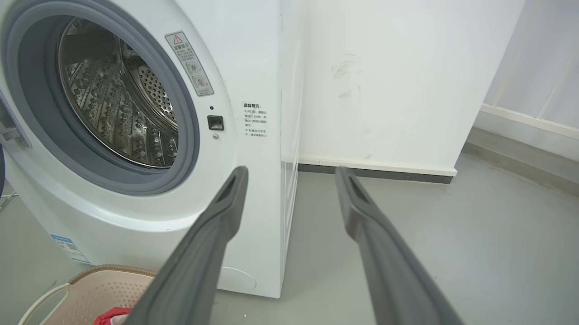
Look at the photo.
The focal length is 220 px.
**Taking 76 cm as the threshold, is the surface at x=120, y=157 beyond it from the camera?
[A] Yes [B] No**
B

